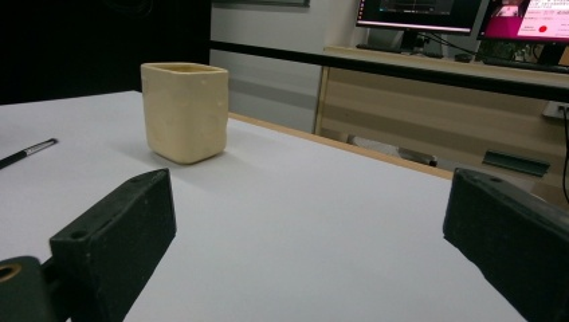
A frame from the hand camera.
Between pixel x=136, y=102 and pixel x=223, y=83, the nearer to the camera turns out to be pixel x=223, y=83.
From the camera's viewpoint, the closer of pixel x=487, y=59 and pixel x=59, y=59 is pixel x=59, y=59.
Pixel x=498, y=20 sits 137.7 cm from the camera.
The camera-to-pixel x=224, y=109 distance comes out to 36.4 cm.
